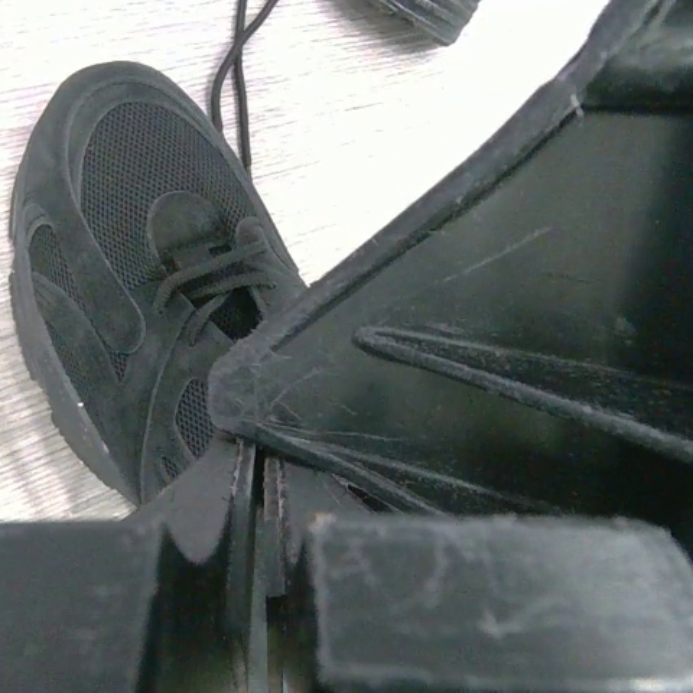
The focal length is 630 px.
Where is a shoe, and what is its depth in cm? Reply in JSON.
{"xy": [155, 270], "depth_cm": 20.5}
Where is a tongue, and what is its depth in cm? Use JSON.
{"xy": [185, 220], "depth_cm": 21.2}
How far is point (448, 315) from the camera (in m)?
0.088
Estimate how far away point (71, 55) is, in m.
0.275
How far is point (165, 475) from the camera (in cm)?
20.4
